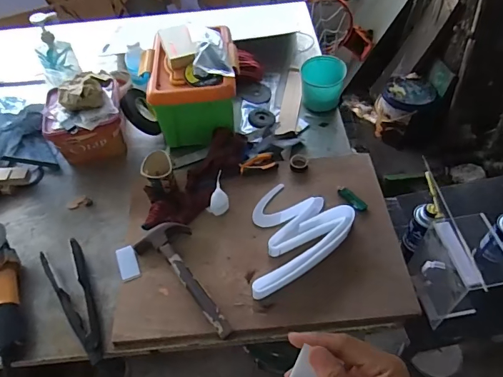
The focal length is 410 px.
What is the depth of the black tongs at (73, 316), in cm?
84.3
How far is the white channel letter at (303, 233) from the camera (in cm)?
88.2
